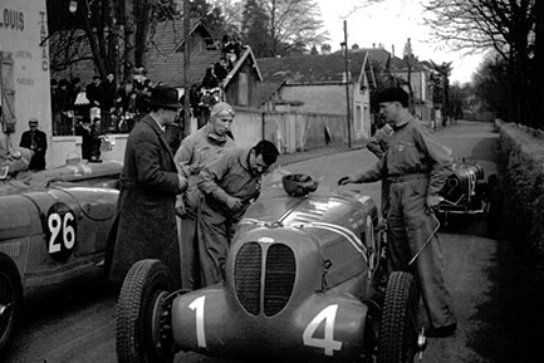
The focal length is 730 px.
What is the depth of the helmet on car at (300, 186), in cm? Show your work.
Endpoints: (282, 185), (318, 185)
Real size ≈ 26.9 cm
Apparent size = 318 − 282 = 36 px
Depth = focal length × real size / apparent size = 730 × 26.9 / 36 = 545.5 cm
